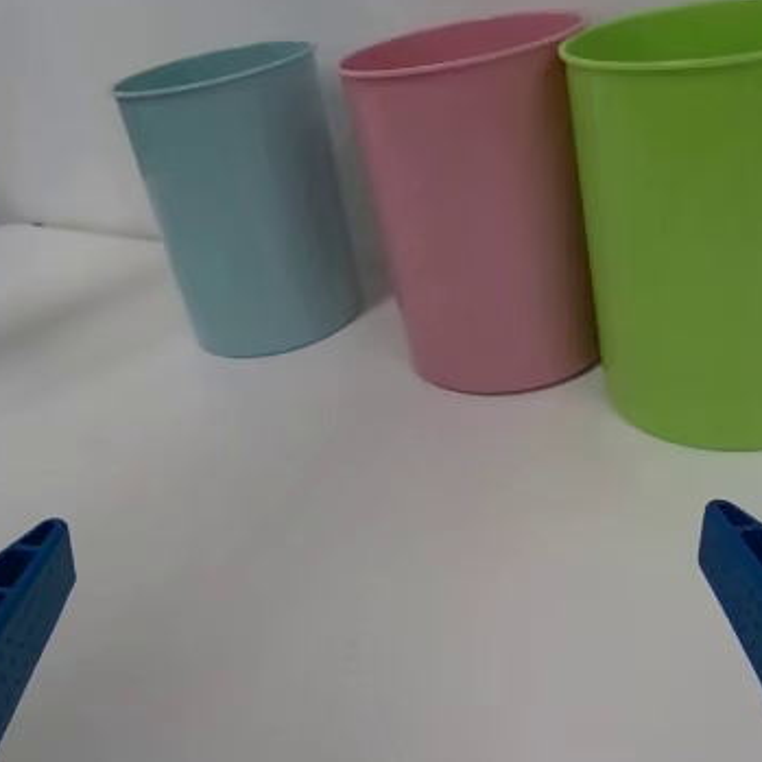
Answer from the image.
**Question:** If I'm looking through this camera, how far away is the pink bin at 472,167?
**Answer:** 48.0 centimeters.

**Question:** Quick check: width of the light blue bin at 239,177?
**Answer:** 13.9 centimeters.

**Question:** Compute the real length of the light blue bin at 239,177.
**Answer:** 25.6 centimeters.

